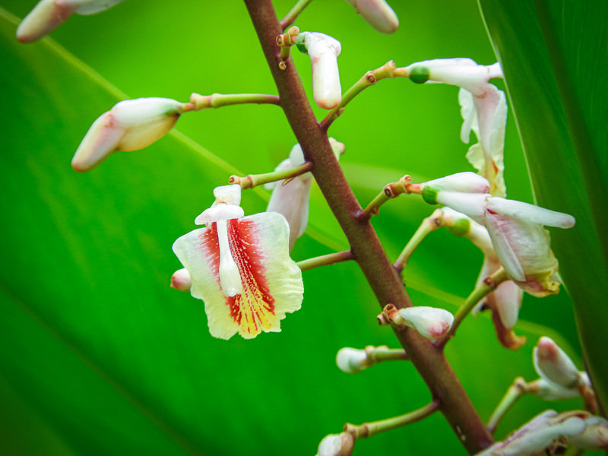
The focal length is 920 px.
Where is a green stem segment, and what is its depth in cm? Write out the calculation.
Location: (390, 422)
Edges: (345, 432), (438, 408)
Size in the image = sqrt((438 - 345)**2 + (432 - 408)**2) = 96 px
Actual size ~ 1.8 cm
Distance from the camera = focal length * actual size / size in the image = 920 * 1.8 / 96 = 17.2 cm
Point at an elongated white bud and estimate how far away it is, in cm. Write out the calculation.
Location: (126, 128)
Edges: (71, 162), (188, 104)
Size in the image = sqrt((188 - 71)**2 + (162 - 104)**2) = 131 px
Actual size ~ 2.2 cm
Distance from the camera = focal length * actual size / size in the image = 920 * 2.2 / 131 = 15.5 cm
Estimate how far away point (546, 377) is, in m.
0.193
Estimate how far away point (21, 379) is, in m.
0.217
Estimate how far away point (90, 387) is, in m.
0.213
